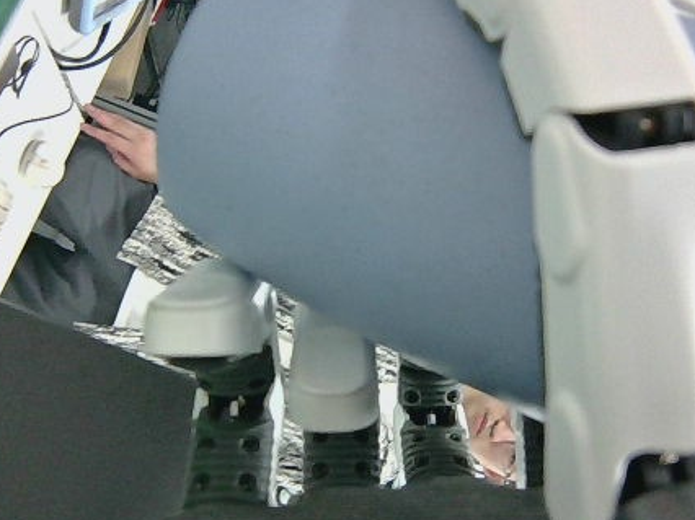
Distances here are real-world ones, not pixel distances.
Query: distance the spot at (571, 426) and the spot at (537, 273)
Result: 3.2 cm.
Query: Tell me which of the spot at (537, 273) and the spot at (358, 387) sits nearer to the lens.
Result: The spot at (537, 273).
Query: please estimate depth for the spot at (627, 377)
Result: 7.2 cm.
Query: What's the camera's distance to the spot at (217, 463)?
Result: 16.0 cm.
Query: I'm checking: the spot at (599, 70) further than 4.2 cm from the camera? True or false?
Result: True.
